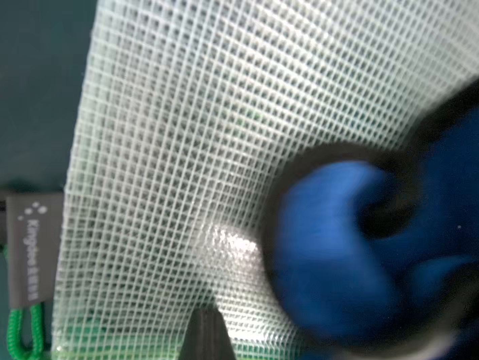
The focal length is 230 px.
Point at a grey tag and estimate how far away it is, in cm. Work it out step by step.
Position in the image: (34, 211)
Edges: (34, 193), (37, 302)
Span in the image = √((37 - 34)² + (302 - 193)²) = 109 px
Real span ≈ 3.5 cm
Depth = focal length × real span / span in the image = 230 × 3.5 / 109 = 7.4 cm
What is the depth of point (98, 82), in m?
0.07
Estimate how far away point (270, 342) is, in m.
0.11
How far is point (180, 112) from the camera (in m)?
0.07
